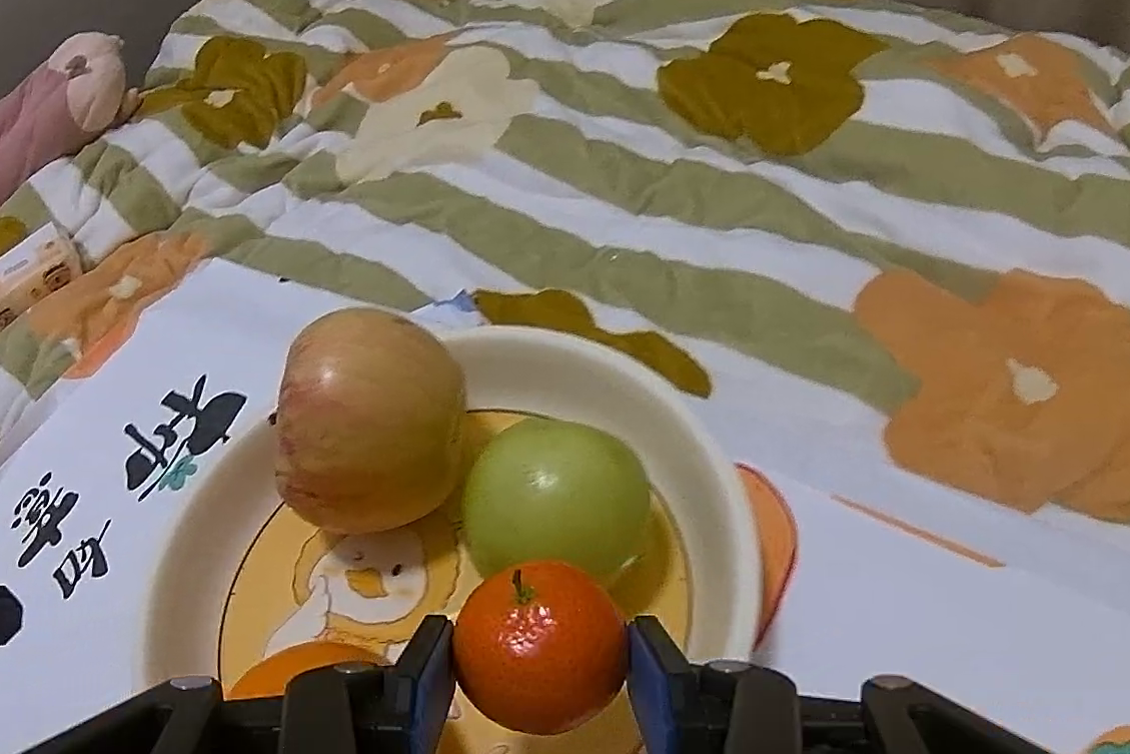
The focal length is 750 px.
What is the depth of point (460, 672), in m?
0.130
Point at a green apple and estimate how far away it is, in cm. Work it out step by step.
Pixel: (552, 489)
Endpoints: (464, 494), (650, 504)
Apparent size = √((650 - 464)² + (504 - 494)²) = 186 px
True size ≈ 5.4 cm
Depth = focal length × true size / apparent size = 750 × 5.4 / 186 = 21.8 cm
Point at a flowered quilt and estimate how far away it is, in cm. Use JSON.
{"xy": [1025, 276], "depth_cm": 49.5}
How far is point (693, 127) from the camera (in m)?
0.735
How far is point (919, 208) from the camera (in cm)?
56.2
